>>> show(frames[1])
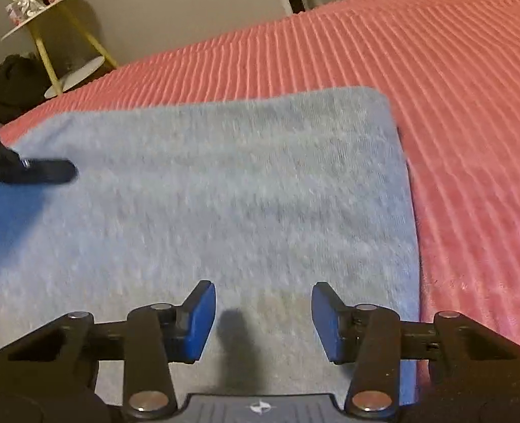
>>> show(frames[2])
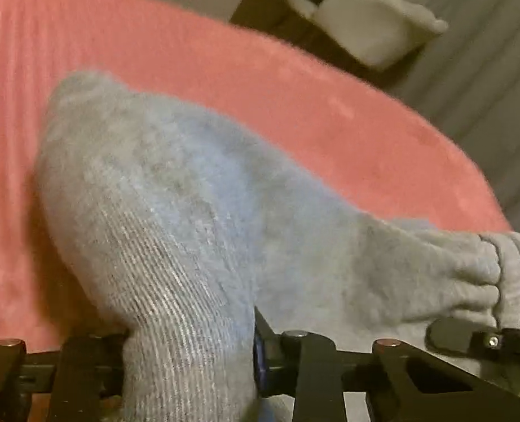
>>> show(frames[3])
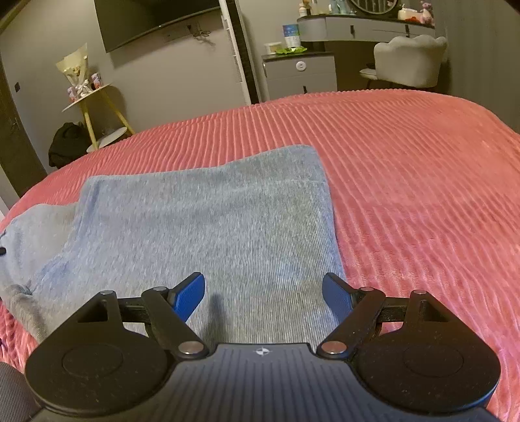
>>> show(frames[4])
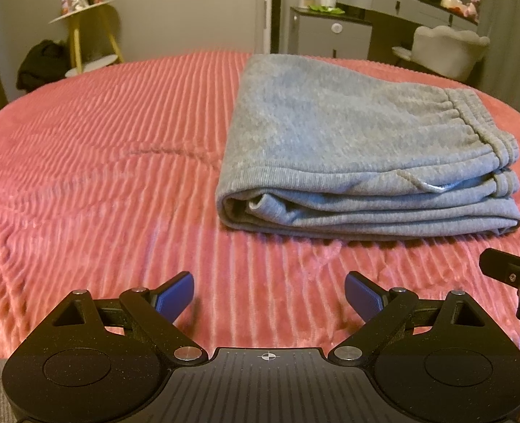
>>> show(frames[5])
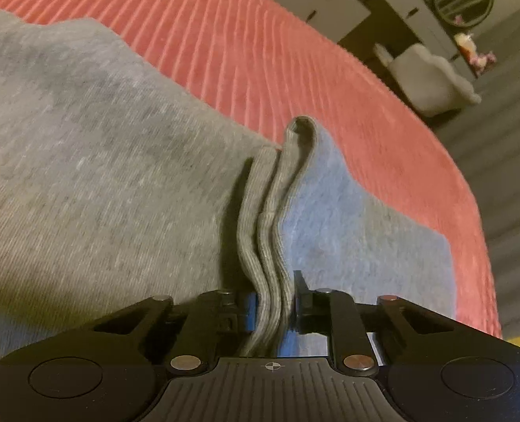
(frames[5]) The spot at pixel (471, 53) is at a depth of 130.1 cm.
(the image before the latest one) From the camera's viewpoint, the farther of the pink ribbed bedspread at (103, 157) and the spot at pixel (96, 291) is the pink ribbed bedspread at (103, 157).
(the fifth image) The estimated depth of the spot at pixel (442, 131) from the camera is 144.1 cm.
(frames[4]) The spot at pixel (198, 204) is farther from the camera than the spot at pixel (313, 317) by 6.8 cm.
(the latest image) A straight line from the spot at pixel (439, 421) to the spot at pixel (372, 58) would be 159.8 cm long.
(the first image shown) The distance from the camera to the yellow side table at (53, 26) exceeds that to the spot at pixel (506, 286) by 161.8 cm.
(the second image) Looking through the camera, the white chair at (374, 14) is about 129.1 cm away.
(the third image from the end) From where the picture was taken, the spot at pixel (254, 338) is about 13.7 cm away.
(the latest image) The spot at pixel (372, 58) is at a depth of 129.5 cm.
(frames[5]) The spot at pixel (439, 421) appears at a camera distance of 3.9 cm.
